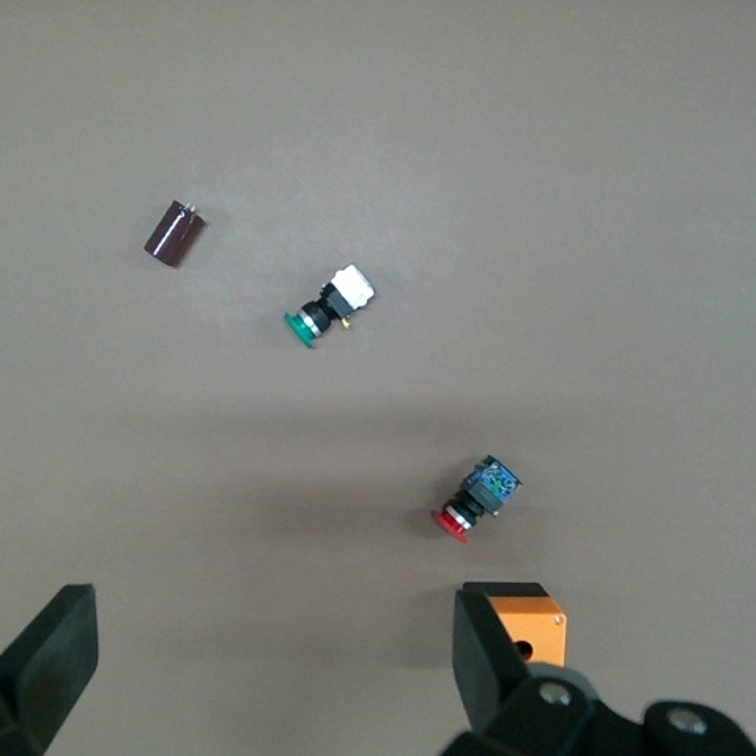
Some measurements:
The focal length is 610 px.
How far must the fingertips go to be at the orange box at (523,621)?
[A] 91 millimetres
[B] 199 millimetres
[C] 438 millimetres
[C] 438 millimetres

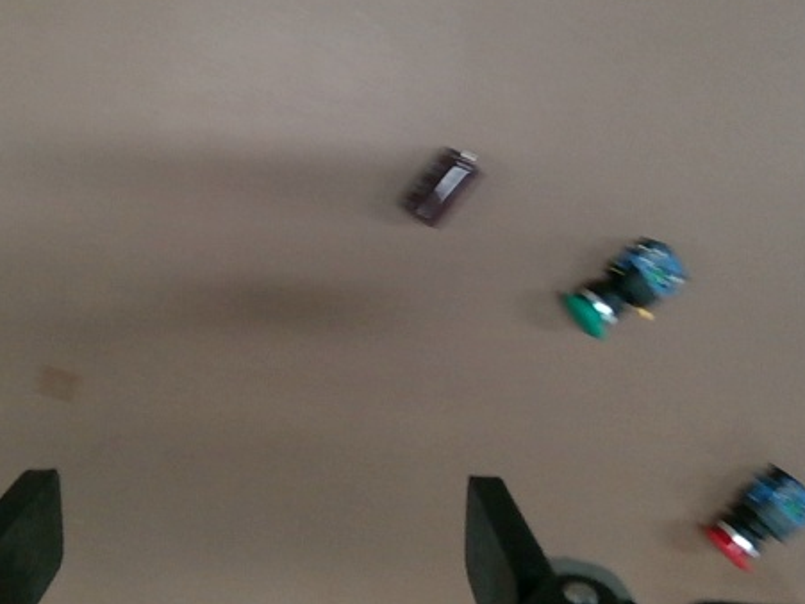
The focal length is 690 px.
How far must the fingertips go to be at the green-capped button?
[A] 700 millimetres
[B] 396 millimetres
[B] 396 millimetres

